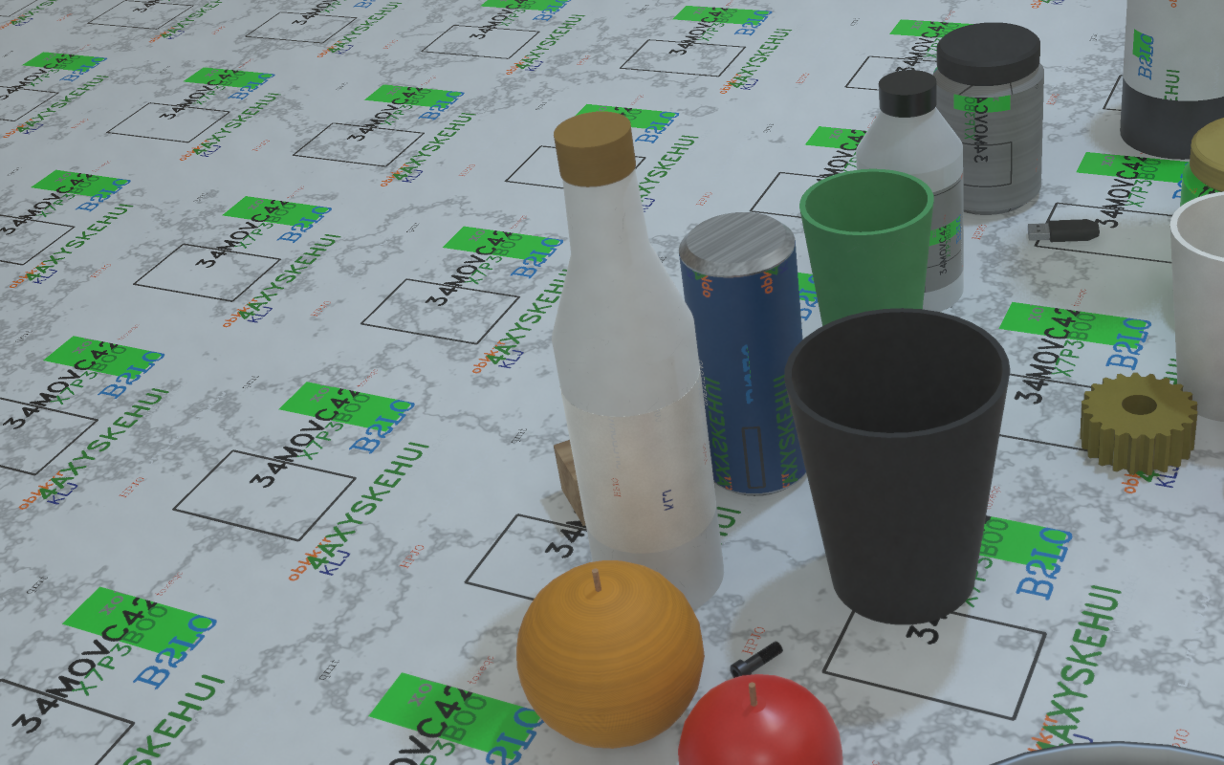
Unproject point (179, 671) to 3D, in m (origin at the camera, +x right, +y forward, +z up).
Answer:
(-0.199, 0.735, -0.133)

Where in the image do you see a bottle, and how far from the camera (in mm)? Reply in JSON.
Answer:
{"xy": [631, 373], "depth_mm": 644}

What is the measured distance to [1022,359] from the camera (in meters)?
0.846

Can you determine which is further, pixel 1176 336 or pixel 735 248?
pixel 1176 336

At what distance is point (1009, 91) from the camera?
36.13 inches

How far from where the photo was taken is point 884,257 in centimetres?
79.1

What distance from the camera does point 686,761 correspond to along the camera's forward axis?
600 mm

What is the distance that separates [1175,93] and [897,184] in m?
0.250

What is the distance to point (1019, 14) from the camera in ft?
3.928

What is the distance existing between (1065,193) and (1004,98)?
0.092 meters

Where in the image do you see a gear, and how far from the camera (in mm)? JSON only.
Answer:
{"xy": [1138, 424], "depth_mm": 755}

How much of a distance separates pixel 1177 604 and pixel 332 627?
379 millimetres

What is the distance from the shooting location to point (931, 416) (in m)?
0.712

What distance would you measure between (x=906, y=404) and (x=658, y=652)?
6.80 inches

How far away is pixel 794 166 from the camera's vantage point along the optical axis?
1051mm

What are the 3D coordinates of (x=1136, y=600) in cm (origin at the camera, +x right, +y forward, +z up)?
(22.7, 69.3, -9.4)

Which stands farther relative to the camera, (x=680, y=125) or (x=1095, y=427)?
(x=680, y=125)

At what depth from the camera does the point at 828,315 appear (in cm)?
83.1

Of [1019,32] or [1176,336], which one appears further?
[1019,32]
